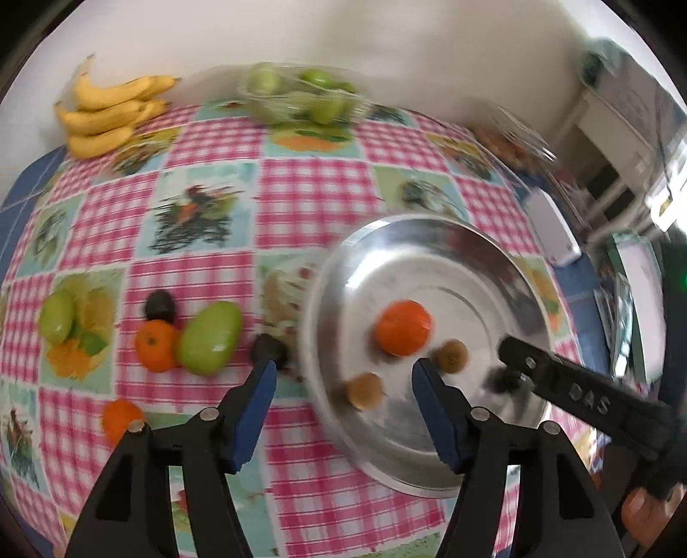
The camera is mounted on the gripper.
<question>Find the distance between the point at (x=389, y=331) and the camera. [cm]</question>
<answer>17.3 centimetres</answer>
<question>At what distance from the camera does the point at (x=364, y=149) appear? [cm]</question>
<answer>29.2 centimetres</answer>
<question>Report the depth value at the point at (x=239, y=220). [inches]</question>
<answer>8.6 inches</answer>
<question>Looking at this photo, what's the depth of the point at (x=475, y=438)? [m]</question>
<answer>0.066 metres</answer>
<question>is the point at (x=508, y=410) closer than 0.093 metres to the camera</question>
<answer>No</answer>
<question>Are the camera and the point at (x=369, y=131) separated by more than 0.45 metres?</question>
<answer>No</answer>
